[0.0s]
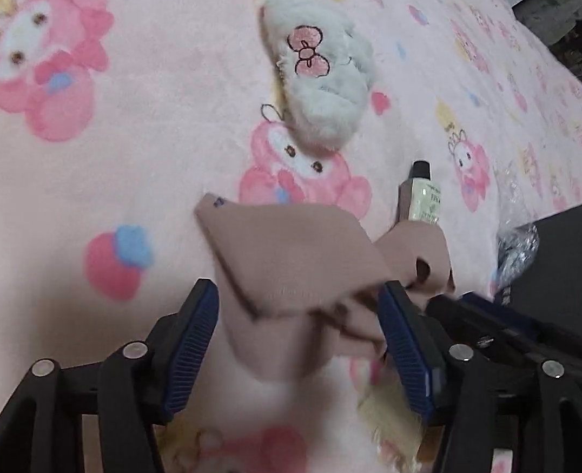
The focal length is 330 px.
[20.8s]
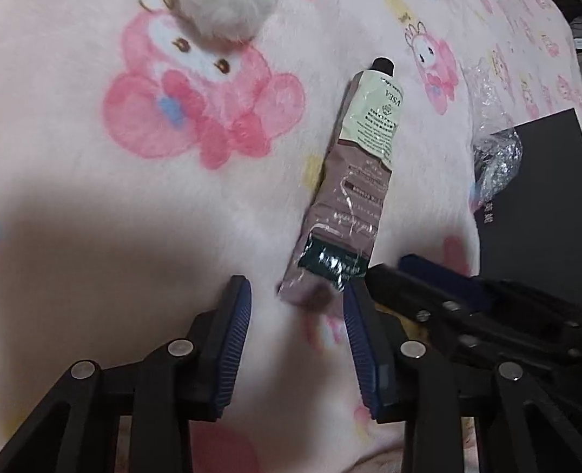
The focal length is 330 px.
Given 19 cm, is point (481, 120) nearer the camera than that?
No
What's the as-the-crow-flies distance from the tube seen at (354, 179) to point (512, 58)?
Approximately 48 cm
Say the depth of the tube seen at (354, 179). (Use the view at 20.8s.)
Approximately 14 cm
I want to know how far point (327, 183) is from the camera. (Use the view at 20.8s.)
Approximately 14 cm
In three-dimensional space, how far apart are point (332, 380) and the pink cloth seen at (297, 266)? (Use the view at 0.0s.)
Approximately 7 cm
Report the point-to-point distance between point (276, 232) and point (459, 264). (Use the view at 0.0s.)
Approximately 18 cm
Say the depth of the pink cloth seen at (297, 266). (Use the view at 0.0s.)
Approximately 12 cm
